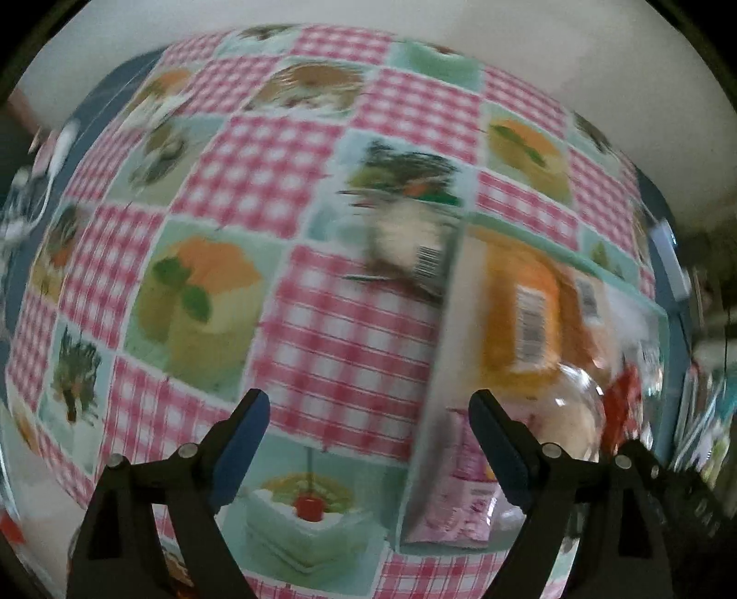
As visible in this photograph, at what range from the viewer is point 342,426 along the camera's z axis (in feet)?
0.561

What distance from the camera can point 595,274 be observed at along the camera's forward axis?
190 millimetres

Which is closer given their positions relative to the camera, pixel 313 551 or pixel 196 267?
pixel 313 551

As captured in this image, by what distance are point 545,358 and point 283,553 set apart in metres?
0.218

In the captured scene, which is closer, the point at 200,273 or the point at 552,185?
the point at 200,273

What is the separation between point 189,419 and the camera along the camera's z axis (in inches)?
6.31

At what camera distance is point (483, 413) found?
95 mm

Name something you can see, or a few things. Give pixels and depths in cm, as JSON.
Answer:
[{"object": "orange-wrapped cake", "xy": [521, 323], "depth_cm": 14.8}, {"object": "mint-green tray", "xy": [426, 410], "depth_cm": 15.2}, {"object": "pink gingham tablecloth", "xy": [341, 341], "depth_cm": 18.1}, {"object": "small wrapped cake", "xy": [415, 249], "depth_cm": 17.5}, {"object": "pink sachet", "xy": [461, 502], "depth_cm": 13.1}]

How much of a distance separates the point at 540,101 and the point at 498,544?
0.486 m

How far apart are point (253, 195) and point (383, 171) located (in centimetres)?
10.6

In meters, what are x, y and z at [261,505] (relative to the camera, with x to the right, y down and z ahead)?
(-0.073, 0.130, 0.153)

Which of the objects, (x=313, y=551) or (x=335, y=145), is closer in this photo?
(x=313, y=551)

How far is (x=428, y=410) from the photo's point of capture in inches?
6.00

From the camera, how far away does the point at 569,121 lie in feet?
0.802

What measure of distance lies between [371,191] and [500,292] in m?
0.122

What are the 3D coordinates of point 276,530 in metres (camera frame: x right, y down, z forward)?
(-0.063, 0.149, 0.148)

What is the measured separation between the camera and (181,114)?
208 millimetres

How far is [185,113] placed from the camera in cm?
20.9
